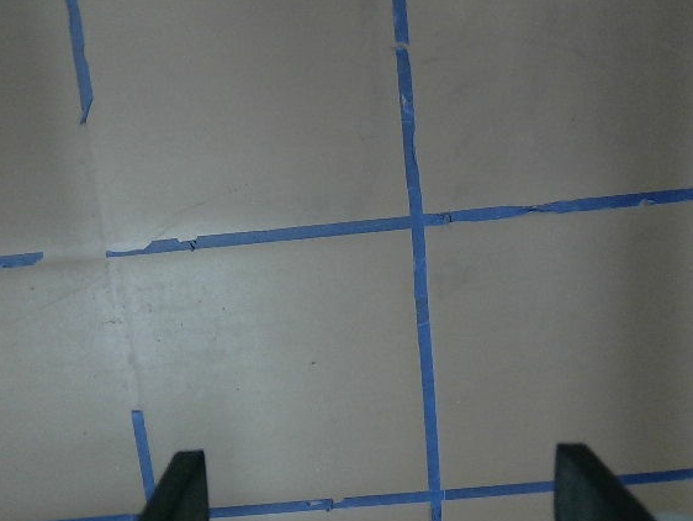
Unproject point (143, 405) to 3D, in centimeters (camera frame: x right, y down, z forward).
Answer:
(-17.0, 12.1, 47.7)

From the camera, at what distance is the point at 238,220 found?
446 millimetres

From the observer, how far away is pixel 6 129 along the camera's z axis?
1.409 ft

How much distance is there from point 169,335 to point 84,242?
0.326ft

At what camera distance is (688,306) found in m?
0.465

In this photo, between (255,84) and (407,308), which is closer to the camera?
(255,84)

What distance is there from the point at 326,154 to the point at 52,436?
1.086 feet

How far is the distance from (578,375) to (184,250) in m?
0.337

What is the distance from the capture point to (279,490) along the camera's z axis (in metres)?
0.494

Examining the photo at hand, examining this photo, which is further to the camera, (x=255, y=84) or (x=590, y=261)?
(x=590, y=261)

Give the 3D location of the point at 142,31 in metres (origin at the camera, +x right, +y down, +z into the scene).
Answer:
(-0.150, -0.169, 0.416)

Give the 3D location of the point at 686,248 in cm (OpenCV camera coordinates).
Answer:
(26.7, -0.9, 45.5)

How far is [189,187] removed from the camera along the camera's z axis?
440mm

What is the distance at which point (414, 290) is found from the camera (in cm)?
46.0

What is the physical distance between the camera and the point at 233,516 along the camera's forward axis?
1.637ft

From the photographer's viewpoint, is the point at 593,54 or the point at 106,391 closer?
the point at 593,54

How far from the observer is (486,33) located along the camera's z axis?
1.377 feet

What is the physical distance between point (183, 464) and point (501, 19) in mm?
391

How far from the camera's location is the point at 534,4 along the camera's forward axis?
16.37 inches

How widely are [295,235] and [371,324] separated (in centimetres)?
9.5

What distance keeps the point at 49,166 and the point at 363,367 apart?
0.962 feet
